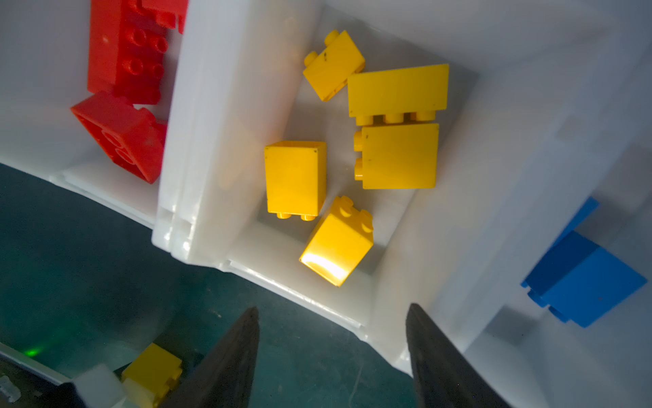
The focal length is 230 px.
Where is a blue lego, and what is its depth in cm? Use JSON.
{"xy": [580, 281], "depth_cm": 12.3}
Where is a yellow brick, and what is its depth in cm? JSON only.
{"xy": [340, 61], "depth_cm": 12.9}
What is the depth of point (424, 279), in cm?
10.3
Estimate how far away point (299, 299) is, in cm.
14.6
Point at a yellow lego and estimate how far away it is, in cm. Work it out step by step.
Location: (340, 242)
Edge pixels: (318, 273), (362, 210)
Span in the image = √((362 − 318)² + (273 − 210)²) = 77 px
Physical span ≈ 4.7 cm
Distance = focal length × physical span / span in the image = 230 × 4.7 / 77 = 14.0 cm
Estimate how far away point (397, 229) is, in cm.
16.0
